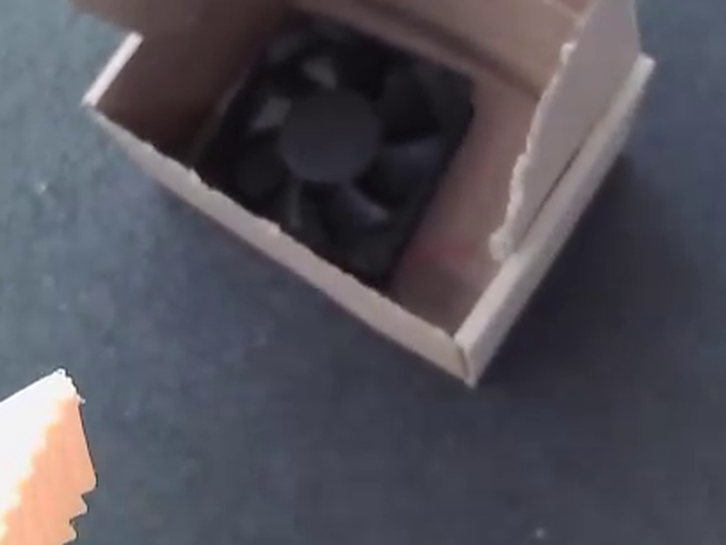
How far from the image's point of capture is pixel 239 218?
358 mm

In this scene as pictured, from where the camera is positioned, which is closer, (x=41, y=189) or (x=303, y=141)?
(x=303, y=141)

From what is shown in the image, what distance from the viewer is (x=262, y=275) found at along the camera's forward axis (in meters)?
0.424

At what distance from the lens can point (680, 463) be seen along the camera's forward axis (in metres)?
0.382

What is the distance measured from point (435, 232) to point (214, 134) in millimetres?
107

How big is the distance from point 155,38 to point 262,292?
12.1 centimetres

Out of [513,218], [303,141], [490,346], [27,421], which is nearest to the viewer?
[27,421]

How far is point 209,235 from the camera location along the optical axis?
432mm

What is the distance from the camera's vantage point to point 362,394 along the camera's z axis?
406mm

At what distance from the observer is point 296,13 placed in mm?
417

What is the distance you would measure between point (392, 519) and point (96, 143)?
22.2cm

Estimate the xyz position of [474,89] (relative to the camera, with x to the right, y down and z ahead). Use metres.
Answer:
(0.049, -0.081, 0.430)

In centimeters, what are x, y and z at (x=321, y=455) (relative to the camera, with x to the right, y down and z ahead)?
(-1.8, 7.6, 40.2)

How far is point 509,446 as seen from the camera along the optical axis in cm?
39.3

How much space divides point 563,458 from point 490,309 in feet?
0.342

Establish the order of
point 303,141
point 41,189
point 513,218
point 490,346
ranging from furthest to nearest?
1. point 41,189
2. point 303,141
3. point 490,346
4. point 513,218

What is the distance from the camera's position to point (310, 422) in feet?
1.332

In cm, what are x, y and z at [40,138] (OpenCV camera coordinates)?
(-16.0, -6.5, 45.5)

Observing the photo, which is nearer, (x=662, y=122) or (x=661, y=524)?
(x=661, y=524)

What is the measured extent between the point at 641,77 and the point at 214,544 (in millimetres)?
255

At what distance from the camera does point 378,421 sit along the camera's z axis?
15.86 inches

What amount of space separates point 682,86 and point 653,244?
3.06 inches

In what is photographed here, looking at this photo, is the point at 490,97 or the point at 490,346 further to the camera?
the point at 490,97
